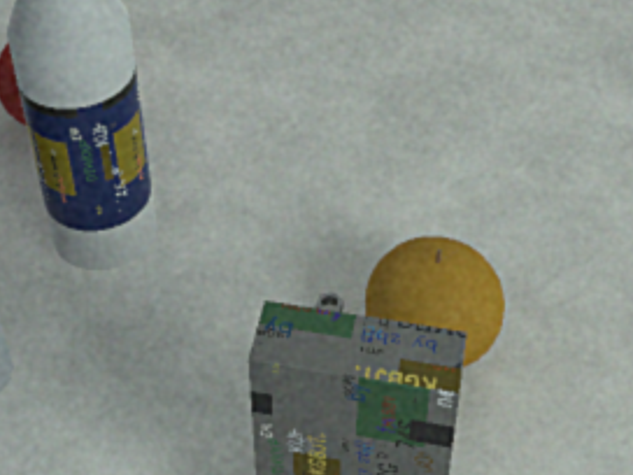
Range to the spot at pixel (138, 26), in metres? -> 1.011
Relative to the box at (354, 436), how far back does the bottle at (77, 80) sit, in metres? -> 0.111
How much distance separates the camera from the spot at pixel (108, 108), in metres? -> 0.721
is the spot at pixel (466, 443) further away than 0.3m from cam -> Yes
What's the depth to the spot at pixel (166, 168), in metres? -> 0.890
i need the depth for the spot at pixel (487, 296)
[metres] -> 0.723
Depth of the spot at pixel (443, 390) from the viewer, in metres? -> 0.546
